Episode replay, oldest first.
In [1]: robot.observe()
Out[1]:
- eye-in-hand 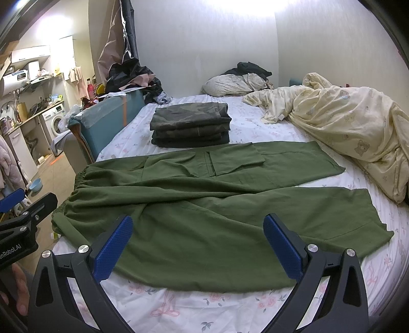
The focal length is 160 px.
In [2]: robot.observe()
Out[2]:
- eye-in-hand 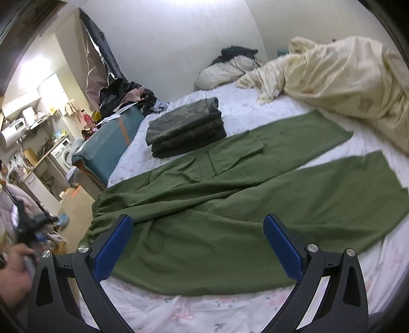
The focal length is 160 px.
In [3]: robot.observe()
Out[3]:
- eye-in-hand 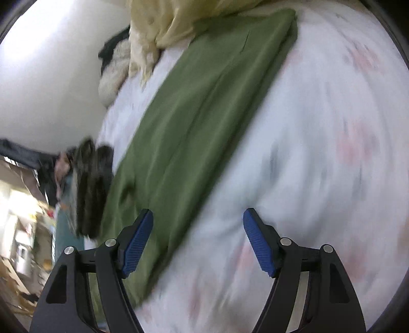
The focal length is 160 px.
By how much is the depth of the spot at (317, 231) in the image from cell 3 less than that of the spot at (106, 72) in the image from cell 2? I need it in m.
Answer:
0.931
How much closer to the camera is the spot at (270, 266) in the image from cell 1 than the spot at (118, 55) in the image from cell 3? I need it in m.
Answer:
0.643
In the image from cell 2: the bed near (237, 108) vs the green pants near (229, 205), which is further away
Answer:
bed
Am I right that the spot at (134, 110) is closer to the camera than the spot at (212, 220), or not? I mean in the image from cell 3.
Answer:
no
